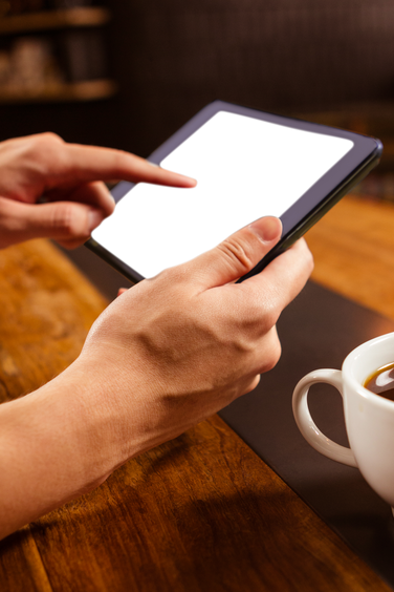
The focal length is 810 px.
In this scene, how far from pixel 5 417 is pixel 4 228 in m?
0.30

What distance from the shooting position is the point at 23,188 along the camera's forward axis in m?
0.72

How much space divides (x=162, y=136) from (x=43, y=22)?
812 mm

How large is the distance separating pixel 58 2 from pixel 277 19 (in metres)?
1.19

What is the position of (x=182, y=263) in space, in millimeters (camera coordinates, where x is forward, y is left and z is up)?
(519, 9, 20)

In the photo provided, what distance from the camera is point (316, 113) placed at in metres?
4.21

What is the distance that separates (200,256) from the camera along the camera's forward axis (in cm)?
52

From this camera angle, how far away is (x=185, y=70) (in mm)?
4338

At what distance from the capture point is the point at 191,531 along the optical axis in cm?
45

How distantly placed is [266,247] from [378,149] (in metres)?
0.12

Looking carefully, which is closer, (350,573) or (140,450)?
(350,573)

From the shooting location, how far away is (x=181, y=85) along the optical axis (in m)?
4.34

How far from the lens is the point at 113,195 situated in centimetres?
77

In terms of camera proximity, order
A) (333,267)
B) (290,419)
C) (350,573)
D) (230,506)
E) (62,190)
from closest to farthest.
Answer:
(350,573) < (230,506) < (290,419) < (62,190) < (333,267)

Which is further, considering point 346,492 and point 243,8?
point 243,8

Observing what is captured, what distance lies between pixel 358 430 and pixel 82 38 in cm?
404

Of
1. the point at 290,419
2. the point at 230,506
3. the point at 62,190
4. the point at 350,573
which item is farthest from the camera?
the point at 62,190

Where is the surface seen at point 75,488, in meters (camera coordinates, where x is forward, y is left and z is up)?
(0.46, 0.07, -0.11)

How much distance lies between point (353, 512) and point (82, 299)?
0.52 metres

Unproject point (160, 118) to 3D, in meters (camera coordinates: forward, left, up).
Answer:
(4.32, 0.19, 0.94)

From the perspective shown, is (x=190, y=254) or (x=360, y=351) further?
(x=190, y=254)

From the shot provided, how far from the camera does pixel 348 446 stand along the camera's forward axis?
54 cm

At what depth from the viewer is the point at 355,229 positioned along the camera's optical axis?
1.17 meters
